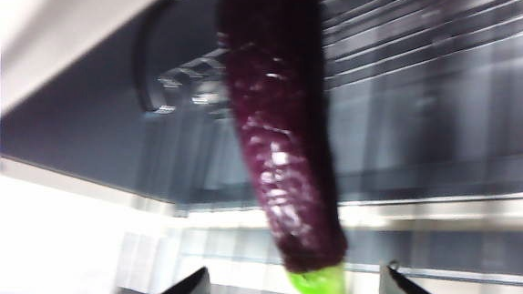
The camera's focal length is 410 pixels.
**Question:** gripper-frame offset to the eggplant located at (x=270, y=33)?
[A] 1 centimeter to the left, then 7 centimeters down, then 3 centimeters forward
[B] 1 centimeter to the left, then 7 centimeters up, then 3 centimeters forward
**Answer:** [B]

